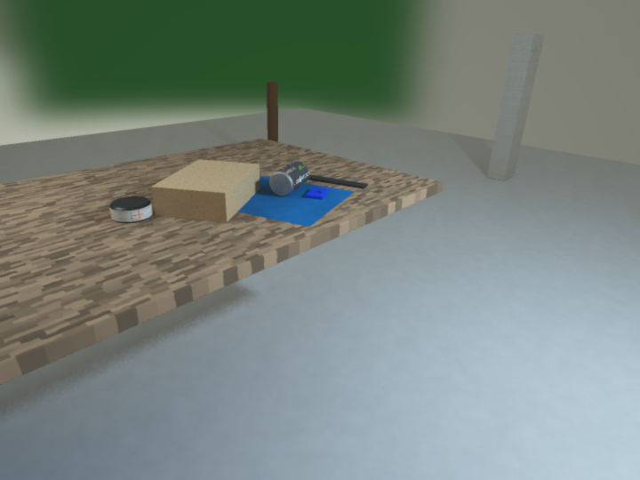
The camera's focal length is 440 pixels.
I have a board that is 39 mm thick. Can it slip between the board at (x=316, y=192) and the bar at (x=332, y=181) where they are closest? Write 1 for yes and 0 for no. 1
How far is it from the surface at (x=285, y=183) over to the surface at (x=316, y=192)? ~90 mm
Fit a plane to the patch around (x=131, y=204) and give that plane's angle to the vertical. ~89 deg
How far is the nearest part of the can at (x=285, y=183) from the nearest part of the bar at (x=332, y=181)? ~49 mm
